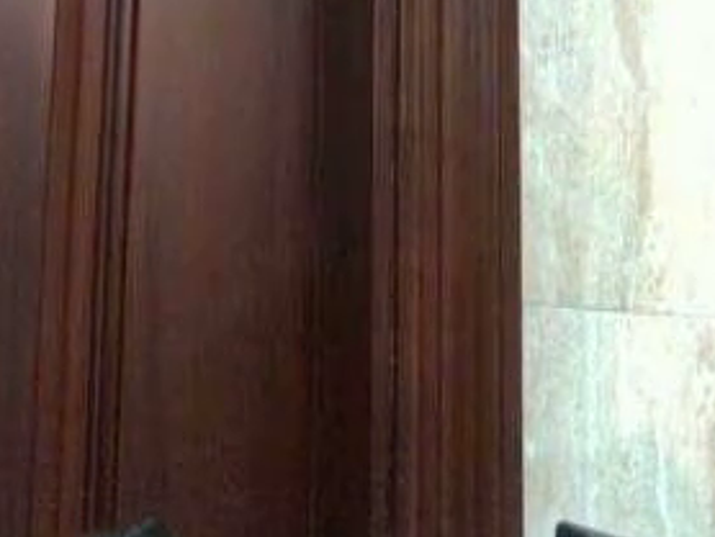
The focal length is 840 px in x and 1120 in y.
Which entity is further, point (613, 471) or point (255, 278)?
point (255, 278)

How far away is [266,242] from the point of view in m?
0.504

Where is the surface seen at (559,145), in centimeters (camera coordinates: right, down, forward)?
(11.4, -5.2, 47.2)

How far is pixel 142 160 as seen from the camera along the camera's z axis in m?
0.486

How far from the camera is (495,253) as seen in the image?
1.417 ft

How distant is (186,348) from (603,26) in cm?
28.1

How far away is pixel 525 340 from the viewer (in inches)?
17.78

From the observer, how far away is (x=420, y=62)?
0.440m

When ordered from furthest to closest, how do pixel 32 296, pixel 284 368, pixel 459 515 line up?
pixel 284 368, pixel 32 296, pixel 459 515

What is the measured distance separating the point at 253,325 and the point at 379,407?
0.103 m

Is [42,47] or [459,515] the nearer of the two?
[459,515]

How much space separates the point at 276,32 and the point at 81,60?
0.120 m

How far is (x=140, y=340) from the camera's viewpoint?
1.558ft

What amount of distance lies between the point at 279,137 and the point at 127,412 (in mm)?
154

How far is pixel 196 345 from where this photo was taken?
1.591ft

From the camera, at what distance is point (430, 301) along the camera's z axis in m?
0.424

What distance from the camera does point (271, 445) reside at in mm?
491

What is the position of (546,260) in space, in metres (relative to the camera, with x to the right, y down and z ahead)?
(0.105, -0.004, 0.461)

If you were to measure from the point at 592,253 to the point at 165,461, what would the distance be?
257 millimetres

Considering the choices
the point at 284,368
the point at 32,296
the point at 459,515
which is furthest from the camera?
the point at 284,368

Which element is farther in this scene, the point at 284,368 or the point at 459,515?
the point at 284,368

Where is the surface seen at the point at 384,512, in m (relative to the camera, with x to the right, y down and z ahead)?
(0.015, 0.092, 0.423)

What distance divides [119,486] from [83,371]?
0.053 metres
